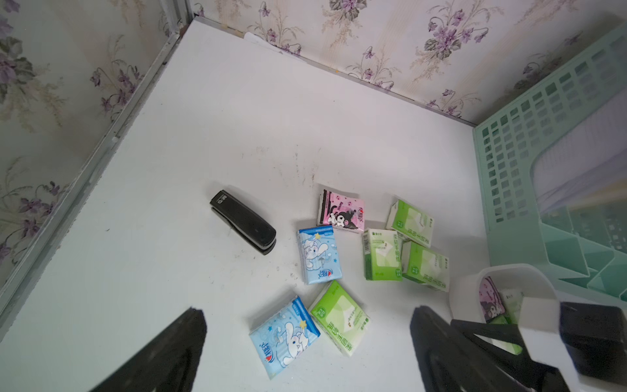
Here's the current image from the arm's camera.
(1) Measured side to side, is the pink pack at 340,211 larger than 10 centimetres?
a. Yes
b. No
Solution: b
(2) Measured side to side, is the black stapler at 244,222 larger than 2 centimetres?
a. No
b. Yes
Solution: b
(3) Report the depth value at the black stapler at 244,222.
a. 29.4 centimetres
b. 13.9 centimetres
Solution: a
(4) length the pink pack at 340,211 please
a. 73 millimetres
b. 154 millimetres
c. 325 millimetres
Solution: a
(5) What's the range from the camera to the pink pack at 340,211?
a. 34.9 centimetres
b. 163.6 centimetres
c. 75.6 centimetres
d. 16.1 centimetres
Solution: a
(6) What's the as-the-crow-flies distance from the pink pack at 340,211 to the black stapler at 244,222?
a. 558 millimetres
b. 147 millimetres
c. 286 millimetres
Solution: b
